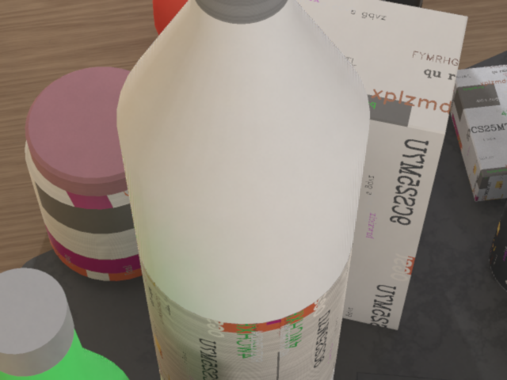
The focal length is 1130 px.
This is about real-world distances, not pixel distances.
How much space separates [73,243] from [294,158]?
25.1 centimetres

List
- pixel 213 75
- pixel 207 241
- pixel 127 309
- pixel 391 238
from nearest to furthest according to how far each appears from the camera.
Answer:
1. pixel 213 75
2. pixel 207 241
3. pixel 391 238
4. pixel 127 309

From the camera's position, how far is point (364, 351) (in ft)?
1.963

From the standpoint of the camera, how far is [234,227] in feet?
1.232

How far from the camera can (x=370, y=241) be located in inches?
21.09

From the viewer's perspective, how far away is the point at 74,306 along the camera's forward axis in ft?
2.010

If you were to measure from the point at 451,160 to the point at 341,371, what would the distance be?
0.494ft

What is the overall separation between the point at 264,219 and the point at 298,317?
0.083 m

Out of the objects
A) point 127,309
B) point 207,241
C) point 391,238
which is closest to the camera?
point 207,241

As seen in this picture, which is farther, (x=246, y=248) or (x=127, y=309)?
(x=127, y=309)

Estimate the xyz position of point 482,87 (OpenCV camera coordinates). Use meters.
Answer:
(0.133, -0.060, 0.660)

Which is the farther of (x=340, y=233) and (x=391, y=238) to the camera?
(x=391, y=238)

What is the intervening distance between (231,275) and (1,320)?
0.088m

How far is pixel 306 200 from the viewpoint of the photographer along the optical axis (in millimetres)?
373

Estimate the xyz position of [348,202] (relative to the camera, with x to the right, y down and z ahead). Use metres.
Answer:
(0.034, 0.004, 0.400)

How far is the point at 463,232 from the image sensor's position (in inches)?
25.11

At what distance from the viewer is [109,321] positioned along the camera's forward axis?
0.608 metres

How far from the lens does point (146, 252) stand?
432 millimetres

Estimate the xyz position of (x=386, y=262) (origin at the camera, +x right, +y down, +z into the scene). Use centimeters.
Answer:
(6.4, 3.5, 54.8)

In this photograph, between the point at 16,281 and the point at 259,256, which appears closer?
the point at 16,281

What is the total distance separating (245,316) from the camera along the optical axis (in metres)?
0.430

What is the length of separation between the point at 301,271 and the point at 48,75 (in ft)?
1.114

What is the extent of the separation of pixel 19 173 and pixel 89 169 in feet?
0.441
